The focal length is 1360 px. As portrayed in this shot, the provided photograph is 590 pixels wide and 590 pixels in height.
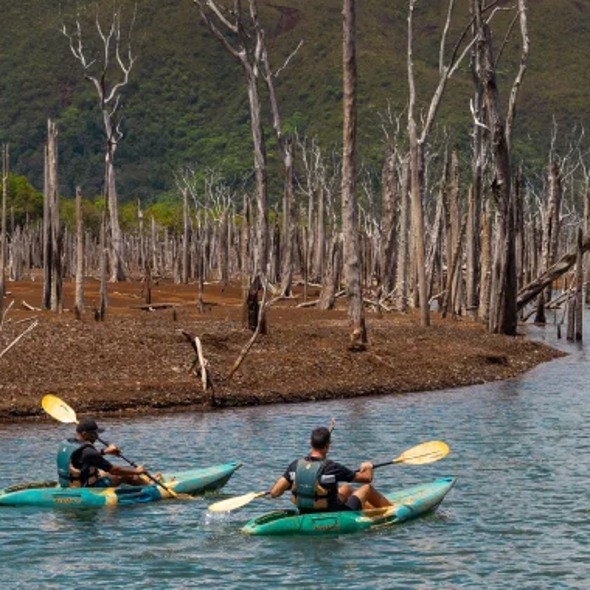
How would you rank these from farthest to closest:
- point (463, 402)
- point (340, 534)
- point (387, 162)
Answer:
point (387, 162)
point (463, 402)
point (340, 534)

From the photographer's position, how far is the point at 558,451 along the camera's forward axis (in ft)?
70.8

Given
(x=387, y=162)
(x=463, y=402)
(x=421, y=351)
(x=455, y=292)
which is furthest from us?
(x=387, y=162)

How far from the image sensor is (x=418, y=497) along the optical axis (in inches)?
634

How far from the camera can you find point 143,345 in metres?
29.9

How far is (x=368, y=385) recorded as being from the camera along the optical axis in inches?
1159

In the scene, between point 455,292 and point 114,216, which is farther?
point 114,216

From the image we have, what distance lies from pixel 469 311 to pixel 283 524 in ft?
111

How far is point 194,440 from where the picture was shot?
73.8ft

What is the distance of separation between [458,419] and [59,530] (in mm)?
10895

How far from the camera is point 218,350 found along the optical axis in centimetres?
3060

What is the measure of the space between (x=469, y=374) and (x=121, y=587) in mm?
19839

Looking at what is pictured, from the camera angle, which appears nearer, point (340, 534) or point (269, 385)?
point (340, 534)

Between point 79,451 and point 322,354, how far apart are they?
1427 centimetres

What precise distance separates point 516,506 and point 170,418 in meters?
9.78

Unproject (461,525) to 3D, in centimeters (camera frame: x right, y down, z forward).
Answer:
(193, 266, 1569)

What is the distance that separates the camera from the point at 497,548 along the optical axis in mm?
14410

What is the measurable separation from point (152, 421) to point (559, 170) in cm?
2986

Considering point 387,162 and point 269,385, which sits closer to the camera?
point 269,385

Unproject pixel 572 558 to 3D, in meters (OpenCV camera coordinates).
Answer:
(2.83, 2.69, 13.85)

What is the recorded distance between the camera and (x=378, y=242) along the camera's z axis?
55.9 meters

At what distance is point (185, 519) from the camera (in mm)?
16475

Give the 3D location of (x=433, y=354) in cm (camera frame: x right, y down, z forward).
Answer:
(340, 146, 3328)
